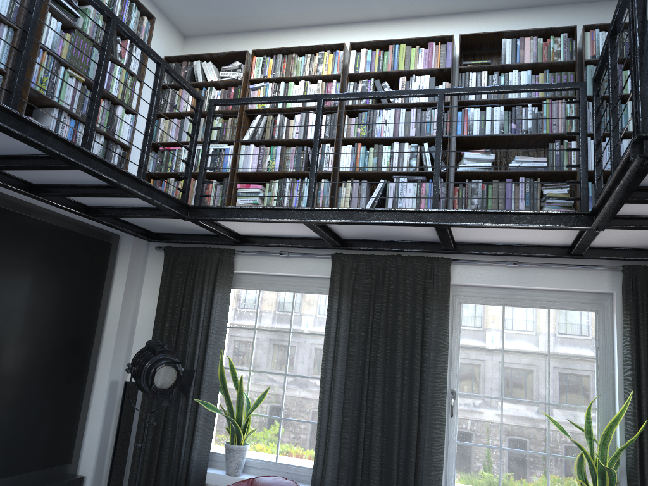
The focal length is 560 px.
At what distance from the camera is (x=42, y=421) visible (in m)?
4.10

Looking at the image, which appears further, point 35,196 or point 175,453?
point 175,453

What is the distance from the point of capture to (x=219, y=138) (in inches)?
192

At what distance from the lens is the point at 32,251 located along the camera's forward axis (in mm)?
3981

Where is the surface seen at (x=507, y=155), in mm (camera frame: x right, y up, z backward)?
(1431, 509, -4381)

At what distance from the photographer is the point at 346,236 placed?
4.42 m

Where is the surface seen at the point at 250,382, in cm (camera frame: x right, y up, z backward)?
(-61, -135, -468)

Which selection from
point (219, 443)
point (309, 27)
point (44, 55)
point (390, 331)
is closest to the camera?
point (44, 55)

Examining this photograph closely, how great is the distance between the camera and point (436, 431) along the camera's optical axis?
3.95m

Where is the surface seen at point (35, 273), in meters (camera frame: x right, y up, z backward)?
(-2.06, -0.38, -4.01)

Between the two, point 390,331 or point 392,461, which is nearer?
point 392,461

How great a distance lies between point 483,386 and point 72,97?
3565 mm

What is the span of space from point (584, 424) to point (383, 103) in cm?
278

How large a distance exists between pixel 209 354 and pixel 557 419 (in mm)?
2666

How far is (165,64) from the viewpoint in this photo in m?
3.68

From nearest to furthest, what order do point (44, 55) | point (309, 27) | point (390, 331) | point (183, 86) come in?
point (44, 55) → point (183, 86) → point (390, 331) → point (309, 27)

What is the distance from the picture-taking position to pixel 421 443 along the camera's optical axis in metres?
3.98

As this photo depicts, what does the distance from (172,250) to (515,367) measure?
297 cm

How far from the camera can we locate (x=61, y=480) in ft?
13.9

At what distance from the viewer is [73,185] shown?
3645mm

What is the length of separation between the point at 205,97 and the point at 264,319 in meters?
2.05

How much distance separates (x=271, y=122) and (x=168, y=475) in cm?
297
